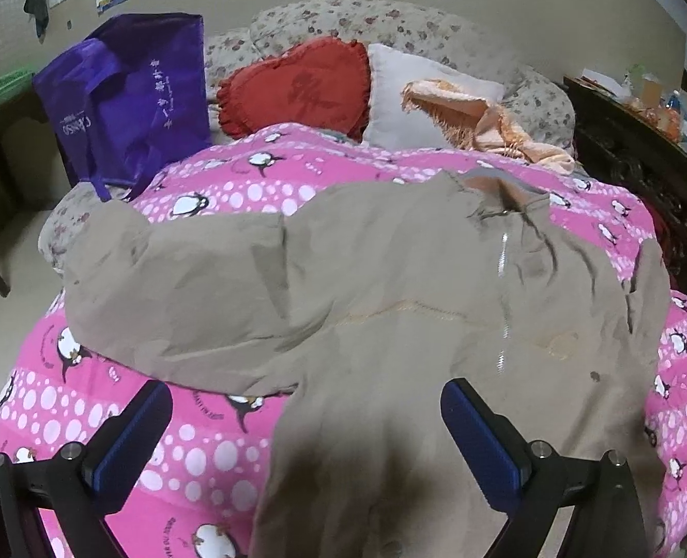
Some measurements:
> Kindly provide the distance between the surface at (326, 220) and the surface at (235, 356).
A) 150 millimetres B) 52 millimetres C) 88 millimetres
A
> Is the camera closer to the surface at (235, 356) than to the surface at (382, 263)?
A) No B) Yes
B
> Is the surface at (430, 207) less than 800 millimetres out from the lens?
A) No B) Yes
B
